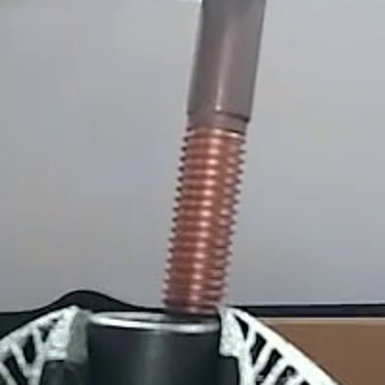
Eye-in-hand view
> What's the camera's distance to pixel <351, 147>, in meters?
0.490
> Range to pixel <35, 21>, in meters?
0.547
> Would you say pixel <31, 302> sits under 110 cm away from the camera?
yes
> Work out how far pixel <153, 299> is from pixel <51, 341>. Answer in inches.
18.2
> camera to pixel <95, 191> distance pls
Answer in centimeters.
57.2
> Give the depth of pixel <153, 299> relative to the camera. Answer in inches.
22.8
